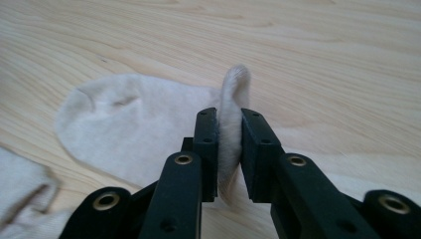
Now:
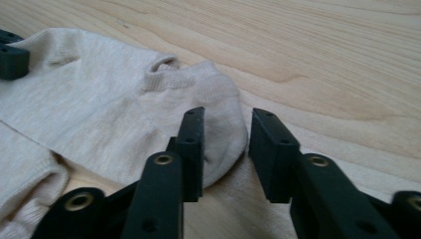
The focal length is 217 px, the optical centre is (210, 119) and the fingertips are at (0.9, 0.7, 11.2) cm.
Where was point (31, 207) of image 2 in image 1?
[28, 213]
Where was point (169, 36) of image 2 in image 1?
[140, 67]
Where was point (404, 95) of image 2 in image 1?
[320, 105]
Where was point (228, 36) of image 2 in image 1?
[189, 65]
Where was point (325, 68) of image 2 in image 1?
[263, 87]
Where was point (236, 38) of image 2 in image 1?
[195, 66]
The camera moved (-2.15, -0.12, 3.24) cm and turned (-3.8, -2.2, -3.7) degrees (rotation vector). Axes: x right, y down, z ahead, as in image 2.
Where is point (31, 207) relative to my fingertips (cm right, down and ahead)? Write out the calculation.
Same point in image 1: (28, 213)
Lens distortion: small
With the camera's turn undone = (28, 213) rotated by (3.8, 2.2, 3.7) degrees = (41, 183)
Parallax in y = 183 - 207 = -24 px
Pixels from centre = 183 - 119 = 64 px
Depth = (focal length * move down - pixels from centre * move ahead) / parallax = (217 * (-0.12) - 64 * 3.24) / (-24) = (-26.04 - 207.36) / (-24) = -233.4 / (-24) = 9.7 cm
Right of the camera = (x - centre x) * depth / focal length = (31 - 210) * 9.7 / 217 = -8.0 cm
Down from the camera = (y - centre y) * depth / focal length = (207 - 119) * 9.7 / 217 = 3.9 cm
Offset = (right, down, depth) - fingertips = (-8.0, 3.9, 9.7) - (0.9, 0.7, 11.2) = (-8.9, 3.2, -1.5) cm
Is that point where the fingertips would close? no
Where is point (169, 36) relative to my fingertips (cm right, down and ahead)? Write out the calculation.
Same point in image 1: (140, 67)
Lens distortion: small
With the camera's turn undone = (140, 67) rotated by (3.8, 2.2, 3.7) degrees = (152, 48)
Parallax in x = 152 - 169 = -17 px
Pixels from centre = 152 - 210 = -58 px
Depth = (focal length * move right - pixels from centre * move ahead) / parallax = (217 * (-2.15) - (-58) * 3.24) / (-17) = (-466.55 - (-187.92)) / (-17) = -278.63 / (-17) = 16.4 cm
Right of the camera = (x - centre x) * depth / focal length = (169 - 210) * 16.4 / 217 = -3.1 cm
Down from the camera = (y - centre y) * depth / focal length = (36 - 119) * 16.4 / 217 = -6.3 cm
Offset = (right, down, depth) - fingertips = (-3.1, -6.3, 16.4) - (0.9, 0.7, 11.2) = (-4.0, -7.0, 5.2) cm
Is that point where the fingertips would close? no
